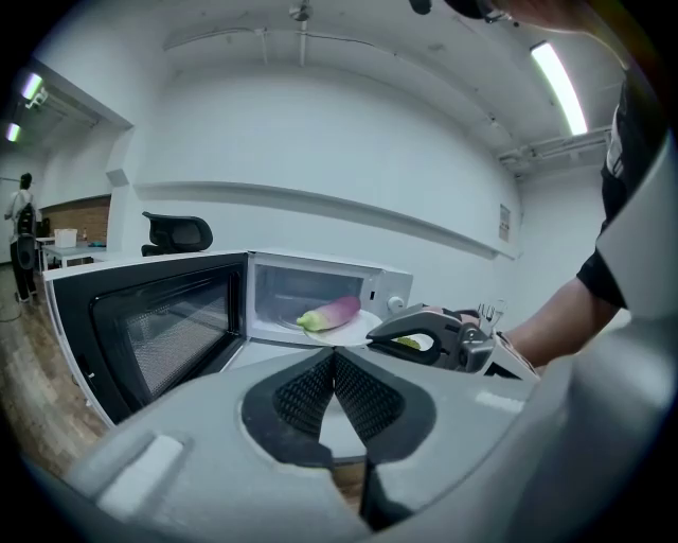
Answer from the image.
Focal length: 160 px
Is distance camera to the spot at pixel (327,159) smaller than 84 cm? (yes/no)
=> No.
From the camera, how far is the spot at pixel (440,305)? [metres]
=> About 1.831 m.
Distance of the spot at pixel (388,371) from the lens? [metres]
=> About 0.067 m.
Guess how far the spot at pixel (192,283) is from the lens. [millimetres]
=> About 190 mm.
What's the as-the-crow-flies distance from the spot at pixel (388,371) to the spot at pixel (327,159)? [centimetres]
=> About 153.8 cm.
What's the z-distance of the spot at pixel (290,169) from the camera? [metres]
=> About 1.198 m.
